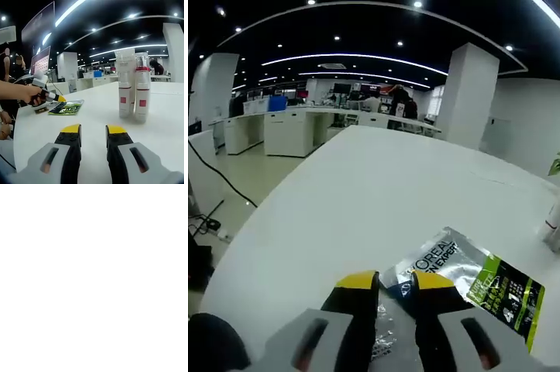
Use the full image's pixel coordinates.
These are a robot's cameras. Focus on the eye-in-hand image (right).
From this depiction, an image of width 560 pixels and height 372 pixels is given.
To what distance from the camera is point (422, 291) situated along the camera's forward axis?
0.074m

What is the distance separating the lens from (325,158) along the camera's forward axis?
0.340 meters

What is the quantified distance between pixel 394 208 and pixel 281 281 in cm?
15.6

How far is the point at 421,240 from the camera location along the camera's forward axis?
0.531ft

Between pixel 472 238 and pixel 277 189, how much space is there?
10.79 inches

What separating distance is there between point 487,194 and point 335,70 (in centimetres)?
615.5

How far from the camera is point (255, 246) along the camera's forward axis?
4.69 inches

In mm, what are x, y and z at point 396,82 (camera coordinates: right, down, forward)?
(659, -3611, 4852)

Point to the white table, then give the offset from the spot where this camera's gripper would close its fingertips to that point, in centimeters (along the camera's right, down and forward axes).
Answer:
(370,186), offset (-1.7, -5.7, 13.2)

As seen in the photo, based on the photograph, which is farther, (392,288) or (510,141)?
(510,141)

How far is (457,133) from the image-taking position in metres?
2.304

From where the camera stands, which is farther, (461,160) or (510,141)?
(510,141)

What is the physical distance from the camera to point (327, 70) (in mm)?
4533

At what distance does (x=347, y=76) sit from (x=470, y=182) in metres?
6.124

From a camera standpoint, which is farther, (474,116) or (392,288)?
(474,116)

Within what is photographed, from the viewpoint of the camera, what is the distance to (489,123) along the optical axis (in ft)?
9.013

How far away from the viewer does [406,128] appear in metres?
2.885

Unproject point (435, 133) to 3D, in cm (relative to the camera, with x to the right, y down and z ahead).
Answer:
(102.3, -90.4, 255.0)
